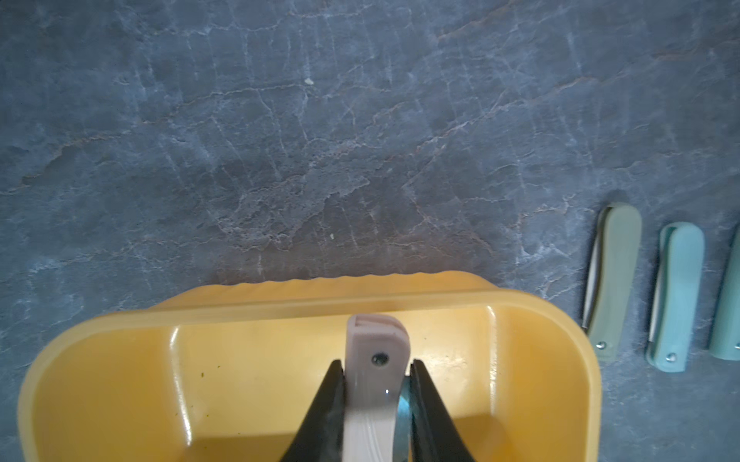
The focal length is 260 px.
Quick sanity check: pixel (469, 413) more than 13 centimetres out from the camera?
Yep.
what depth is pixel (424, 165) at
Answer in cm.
15.6 centimetres.
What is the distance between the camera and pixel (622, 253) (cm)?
16.5 centimetres.
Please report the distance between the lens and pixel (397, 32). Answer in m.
0.144 metres.
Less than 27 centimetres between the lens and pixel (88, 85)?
Yep.
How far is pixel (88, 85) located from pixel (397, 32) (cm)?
17.4 centimetres.
